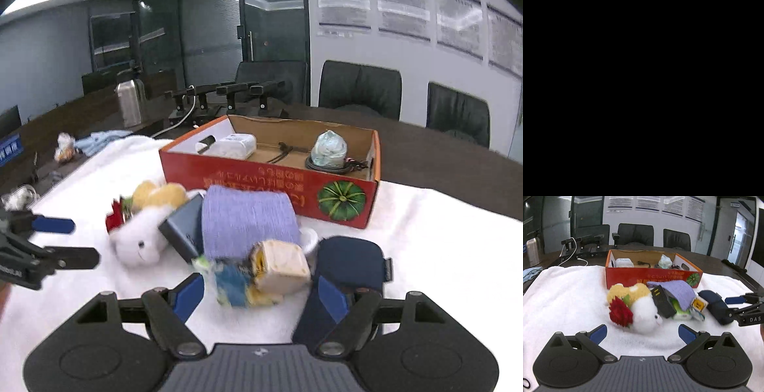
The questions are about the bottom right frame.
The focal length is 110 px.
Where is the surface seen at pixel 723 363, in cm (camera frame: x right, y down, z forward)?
(4.5, 3.7, 4.3)

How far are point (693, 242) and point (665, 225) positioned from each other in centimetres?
95.4

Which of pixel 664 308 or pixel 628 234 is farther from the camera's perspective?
pixel 628 234

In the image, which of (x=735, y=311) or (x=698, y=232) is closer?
(x=735, y=311)

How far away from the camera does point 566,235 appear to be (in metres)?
2.139

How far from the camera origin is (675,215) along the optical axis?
2.266 m

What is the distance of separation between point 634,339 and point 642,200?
9.806ft

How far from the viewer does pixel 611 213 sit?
2.070m

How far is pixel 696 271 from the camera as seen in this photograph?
337 millimetres

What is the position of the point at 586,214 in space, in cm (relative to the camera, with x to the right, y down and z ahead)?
(-142.1, -206.7, 196.5)

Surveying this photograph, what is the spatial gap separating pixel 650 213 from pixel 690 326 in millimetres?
2902

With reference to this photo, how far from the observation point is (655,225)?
2422 millimetres

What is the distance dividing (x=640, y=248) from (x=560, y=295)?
0.690 m

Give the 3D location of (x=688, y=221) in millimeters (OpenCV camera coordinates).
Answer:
(1220, -2062, 2376)

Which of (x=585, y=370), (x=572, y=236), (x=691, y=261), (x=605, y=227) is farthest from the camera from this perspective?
(x=572, y=236)

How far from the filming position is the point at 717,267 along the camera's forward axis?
0.740m

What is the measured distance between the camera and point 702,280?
0.449 m

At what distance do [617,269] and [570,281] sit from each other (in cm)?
19.8

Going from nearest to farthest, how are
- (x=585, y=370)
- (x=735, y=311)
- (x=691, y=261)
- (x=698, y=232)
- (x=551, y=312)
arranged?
1. (x=585, y=370)
2. (x=735, y=311)
3. (x=551, y=312)
4. (x=691, y=261)
5. (x=698, y=232)

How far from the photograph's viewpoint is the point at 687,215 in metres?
2.259

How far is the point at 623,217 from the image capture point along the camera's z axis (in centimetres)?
218.9

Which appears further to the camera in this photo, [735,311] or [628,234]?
[628,234]

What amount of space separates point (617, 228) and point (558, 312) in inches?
109.45
